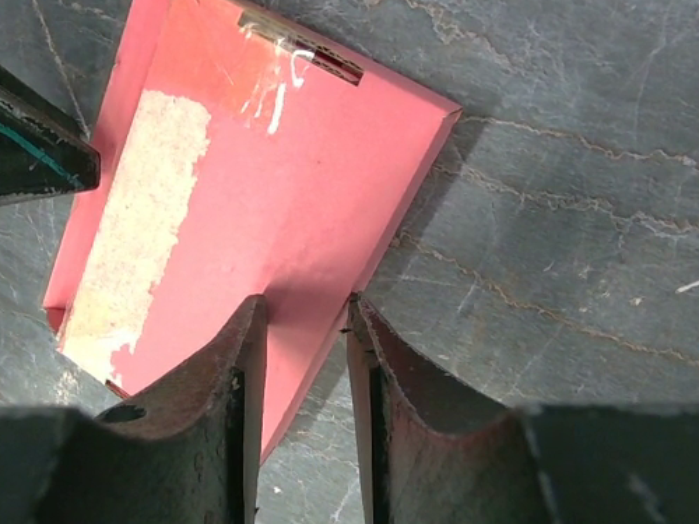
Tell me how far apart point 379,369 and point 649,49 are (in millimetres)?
102

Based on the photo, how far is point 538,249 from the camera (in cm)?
15.0

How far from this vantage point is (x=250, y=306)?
0.13m

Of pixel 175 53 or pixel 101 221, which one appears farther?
pixel 101 221

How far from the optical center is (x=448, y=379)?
92mm

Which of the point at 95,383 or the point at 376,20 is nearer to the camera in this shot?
the point at 376,20

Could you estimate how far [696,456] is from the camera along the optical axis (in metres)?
0.04

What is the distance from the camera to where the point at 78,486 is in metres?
0.04

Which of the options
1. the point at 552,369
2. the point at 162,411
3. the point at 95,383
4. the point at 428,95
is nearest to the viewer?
the point at 162,411

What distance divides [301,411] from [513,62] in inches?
4.98

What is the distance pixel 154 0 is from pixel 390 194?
0.285 ft

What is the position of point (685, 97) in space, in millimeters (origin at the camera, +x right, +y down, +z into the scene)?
(79, -39, 131)

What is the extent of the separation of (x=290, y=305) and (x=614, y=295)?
8.5cm

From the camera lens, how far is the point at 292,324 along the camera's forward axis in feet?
0.49

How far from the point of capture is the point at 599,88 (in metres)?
0.14

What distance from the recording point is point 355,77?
5.01 inches

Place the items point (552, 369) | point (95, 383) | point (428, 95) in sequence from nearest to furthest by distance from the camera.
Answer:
point (428, 95) → point (552, 369) → point (95, 383)

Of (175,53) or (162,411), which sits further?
(175,53)

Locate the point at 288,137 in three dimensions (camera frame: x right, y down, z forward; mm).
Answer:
(-15, -31, 136)

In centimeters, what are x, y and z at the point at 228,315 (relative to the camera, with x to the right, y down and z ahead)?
(-3.5, 1.5, 15.5)

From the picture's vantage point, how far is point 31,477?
0.03m

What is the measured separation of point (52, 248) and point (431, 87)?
156mm
